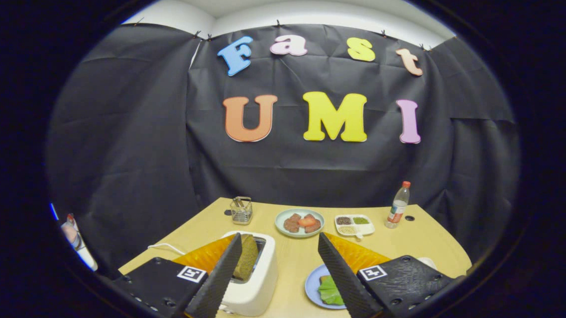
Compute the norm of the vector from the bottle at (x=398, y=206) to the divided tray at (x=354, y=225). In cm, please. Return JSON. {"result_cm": 20}
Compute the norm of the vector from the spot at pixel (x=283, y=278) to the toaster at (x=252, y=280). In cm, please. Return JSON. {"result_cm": 20}
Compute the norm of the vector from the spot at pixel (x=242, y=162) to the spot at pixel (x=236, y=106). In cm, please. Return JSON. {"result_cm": 37}
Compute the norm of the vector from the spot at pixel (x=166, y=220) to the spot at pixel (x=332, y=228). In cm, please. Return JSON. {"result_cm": 87}
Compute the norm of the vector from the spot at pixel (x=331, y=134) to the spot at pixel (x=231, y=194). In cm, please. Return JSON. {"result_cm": 71}
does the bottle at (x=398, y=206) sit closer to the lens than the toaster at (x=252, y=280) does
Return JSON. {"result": false}
